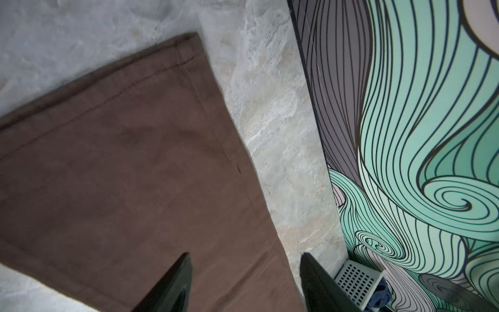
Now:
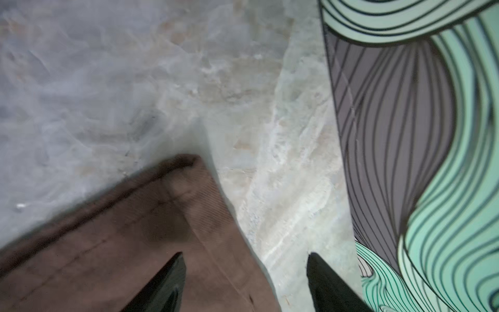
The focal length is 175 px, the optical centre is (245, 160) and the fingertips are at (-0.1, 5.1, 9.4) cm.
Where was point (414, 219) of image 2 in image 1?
[362, 126]
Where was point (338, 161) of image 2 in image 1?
[302, 78]
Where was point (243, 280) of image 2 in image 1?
[232, 149]
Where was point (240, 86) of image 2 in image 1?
out of view
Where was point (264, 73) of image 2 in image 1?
out of view
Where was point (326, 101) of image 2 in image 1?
[286, 22]
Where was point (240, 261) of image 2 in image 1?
[229, 132]
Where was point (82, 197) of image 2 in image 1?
[134, 50]
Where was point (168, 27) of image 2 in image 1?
out of view
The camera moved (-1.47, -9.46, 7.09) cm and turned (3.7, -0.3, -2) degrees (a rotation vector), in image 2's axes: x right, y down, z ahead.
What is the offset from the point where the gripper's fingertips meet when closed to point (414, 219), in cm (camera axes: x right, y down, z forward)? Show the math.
Same point in image 1: (362, 126)
Lens distortion: small, but non-square pixels can throw off triangulation
Depth by eye: about 21.3 cm
Right of the camera: about 20.6 cm
Down from the camera: about 6.7 cm
From the fingertips = (right, down, depth) - fingertips = (20.6, 6.7, 21.3) - (-0.1, 5.1, 9.4) = (20.7, 1.6, 11.9) cm
Between the fingers? no
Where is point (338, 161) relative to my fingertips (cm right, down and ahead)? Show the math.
Same point in image 1: (302, 78)
Lens distortion: small, but non-square pixels can throw off triangulation
Depth by eye: about 19.6 cm
Right of the camera = (x - centre x) * depth / focal length = (338 - 245) * 19.6 / 175 = 10.4 cm
Down from the camera = (y - centre y) * depth / focal length = (161 - 160) * 19.6 / 175 = 0.1 cm
From the fingertips = (right, down, depth) - fingertips = (10.4, 0.1, 19.6) - (-0.1, 5.1, 9.4) = (10.5, -5.0, 10.2) cm
Between the fingers? no
